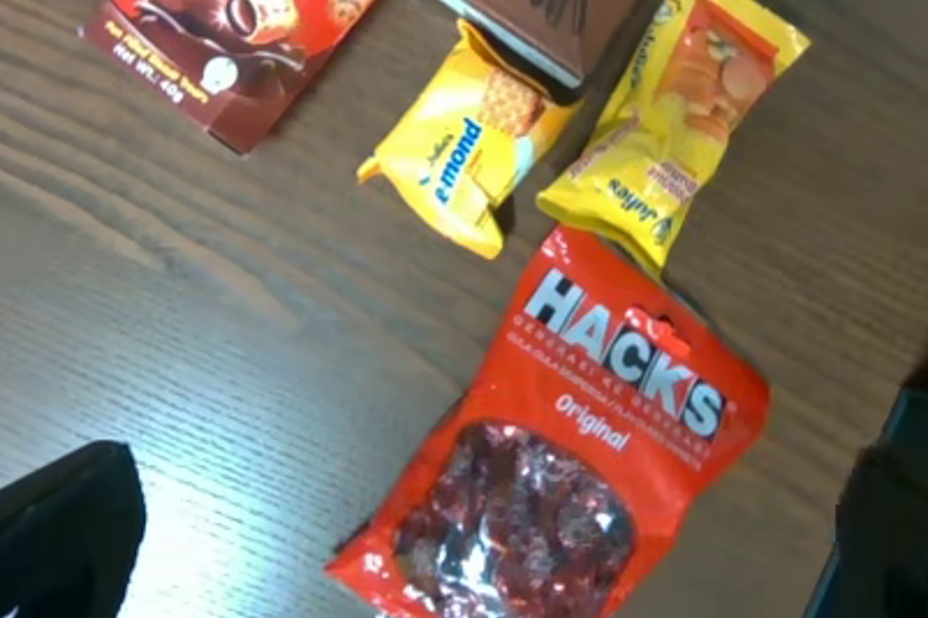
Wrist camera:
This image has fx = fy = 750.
In the image, the red packet at (609, 413) is, relative to the Hello Panda box at (225, 19), on the right.
The answer for where the yellow packet at (718, 47) is vertically in the image relative to the red packet at (609, 413) is up.
the on-screen vertical direction for getting the Hello Panda box at (225, 19) to the red packet at (609, 413) is down
The Hello Panda box at (225, 19) is placed, relative to the yellow packet at (718, 47), to the left in this shot.
